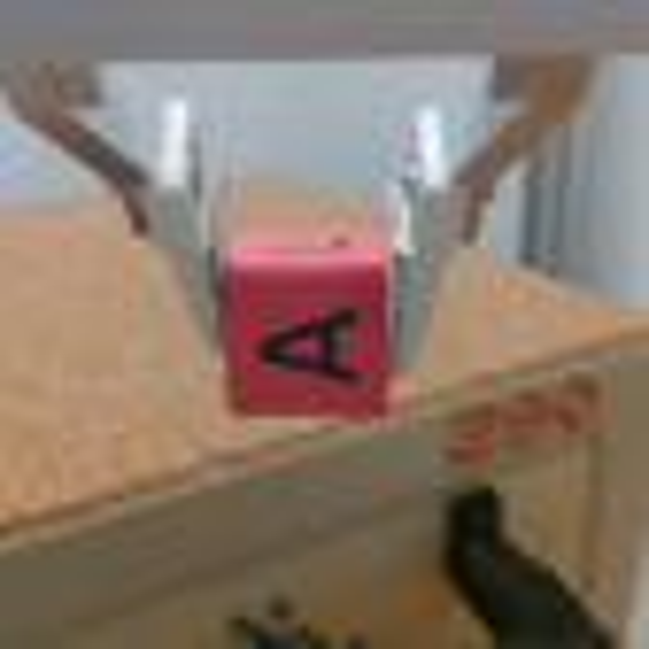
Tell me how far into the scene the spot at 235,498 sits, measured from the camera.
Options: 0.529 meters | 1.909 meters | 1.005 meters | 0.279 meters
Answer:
0.279 meters
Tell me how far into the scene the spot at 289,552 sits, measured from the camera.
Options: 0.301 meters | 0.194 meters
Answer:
0.301 meters
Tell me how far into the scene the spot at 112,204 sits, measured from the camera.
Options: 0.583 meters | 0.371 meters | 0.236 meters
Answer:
0.583 meters
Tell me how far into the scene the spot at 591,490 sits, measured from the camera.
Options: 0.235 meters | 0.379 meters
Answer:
0.379 meters
